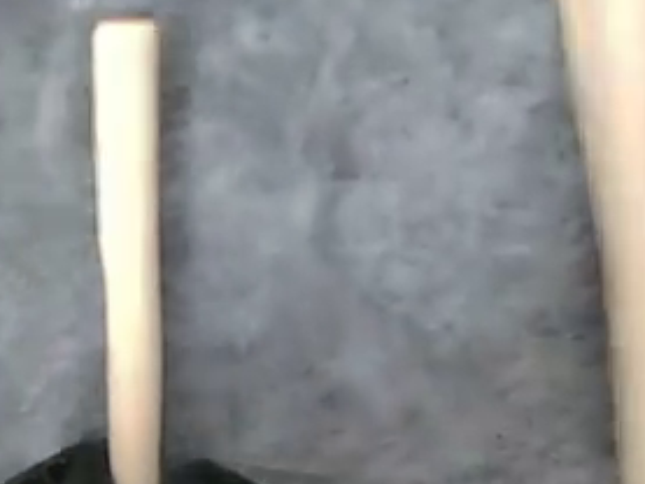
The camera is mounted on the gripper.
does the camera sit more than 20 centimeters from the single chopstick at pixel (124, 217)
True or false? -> false
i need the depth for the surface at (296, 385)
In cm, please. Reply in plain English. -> It's roughly 11.4 centimeters from the lens.
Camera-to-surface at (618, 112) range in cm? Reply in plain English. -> About 10.5 centimeters from the camera.
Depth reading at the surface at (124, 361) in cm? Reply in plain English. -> It's roughly 10.9 centimeters from the lens.
